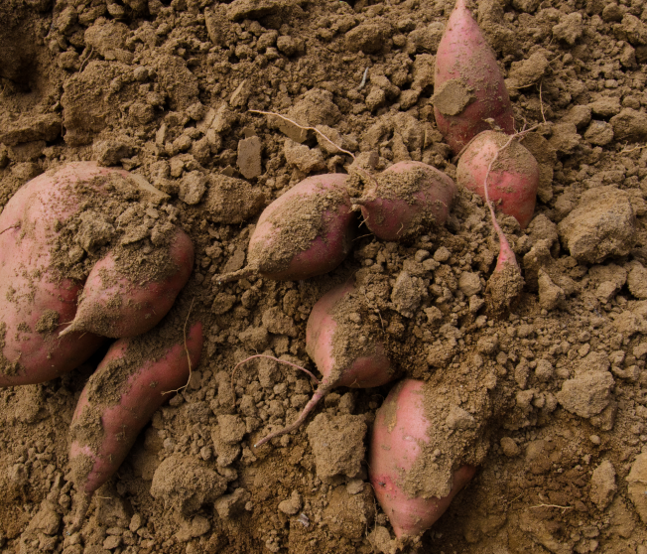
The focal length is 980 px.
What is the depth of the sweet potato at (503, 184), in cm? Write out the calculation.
Opposite edges: (460, 156), (534, 207)
Real size ≈ 7.3 cm
Size in the image = √((534 - 460)² + (207 - 156)²) = 90 px
Distance = focal length × real size / size in the image = 980 × 7.3 / 90 = 79.5 cm
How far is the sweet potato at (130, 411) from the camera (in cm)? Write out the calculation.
Opposite edges: (201, 322), (77, 489)
Real size ≈ 16.1 cm
Size in the image = √((201 - 77)² + (489 - 322)²) = 208 px
Distance = focal length × real size / size in the image = 980 × 16.1 / 208 = 75.9 cm
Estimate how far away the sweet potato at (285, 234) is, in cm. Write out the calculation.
Opposite edges: (215, 277), (348, 250)
Real size ≈ 10.1 cm
Size in the image = √((348 - 215)² + (277 - 250)²) = 136 px
Distance = focal length × real size / size in the image = 980 × 10.1 / 136 = 72.8 cm
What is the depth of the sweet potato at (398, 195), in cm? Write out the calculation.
Opposite edges: (351, 198), (454, 197)
Real size ≈ 7.7 cm
Size in the image = √((454 - 351)² + (198 - 197)²) = 103 px
Distance = focal length × real size / size in the image = 980 × 7.7 / 103 = 73.3 cm
